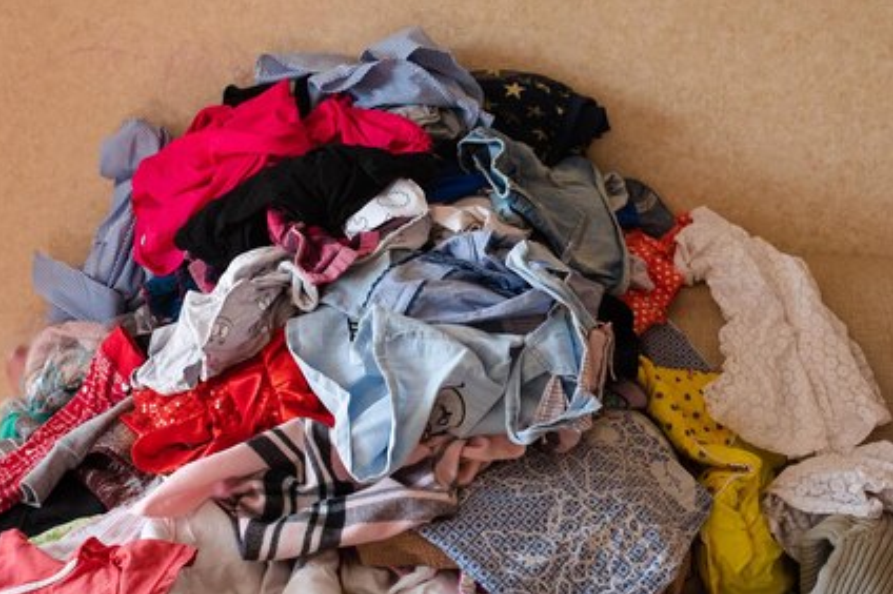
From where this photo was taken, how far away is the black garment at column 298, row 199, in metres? 1.44
